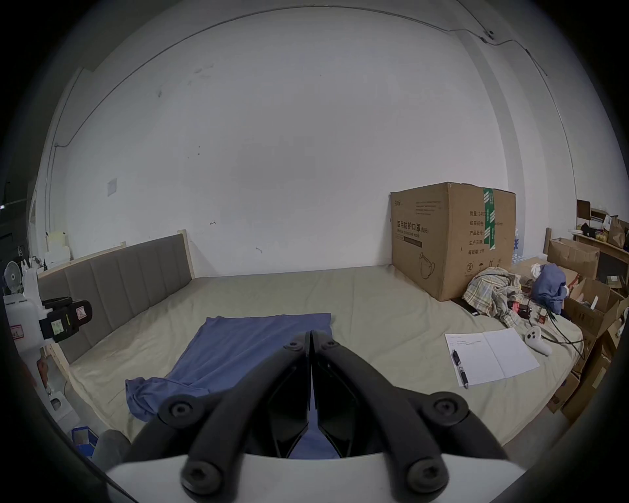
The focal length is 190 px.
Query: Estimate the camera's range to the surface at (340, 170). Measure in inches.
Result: Approximately 44.9in.
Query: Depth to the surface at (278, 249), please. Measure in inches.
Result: Approximately 49.5in.
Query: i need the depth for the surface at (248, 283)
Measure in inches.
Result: Approximately 42.9in.
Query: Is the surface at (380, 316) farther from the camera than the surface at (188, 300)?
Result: Nope.
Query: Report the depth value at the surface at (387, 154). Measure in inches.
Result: Approximately 43.3in.
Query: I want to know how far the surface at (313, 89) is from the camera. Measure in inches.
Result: Approximately 39.2in.
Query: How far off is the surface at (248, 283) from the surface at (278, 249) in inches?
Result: Approximately 12.2in.
